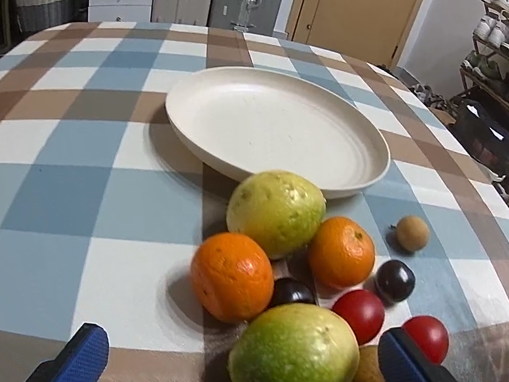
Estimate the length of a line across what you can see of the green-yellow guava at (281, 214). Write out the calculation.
Physical size ≈ 4.7 cm
Endpoints: (238, 185), (313, 236)
Apparent size = √((313 - 238)² + (236 - 185)²) = 91 px
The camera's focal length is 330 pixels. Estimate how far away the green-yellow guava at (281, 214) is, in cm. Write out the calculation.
Depth = focal length × physical size / apparent size = 330 × 4.7 / 91 = 17.0 cm
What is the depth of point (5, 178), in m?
0.190
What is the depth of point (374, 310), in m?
0.150
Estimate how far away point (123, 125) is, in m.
0.254
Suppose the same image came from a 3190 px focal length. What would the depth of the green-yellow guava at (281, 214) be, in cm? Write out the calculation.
Depth = focal length × physical size / apparent size = 3190 × 4.7 / 91 = 164.8 cm
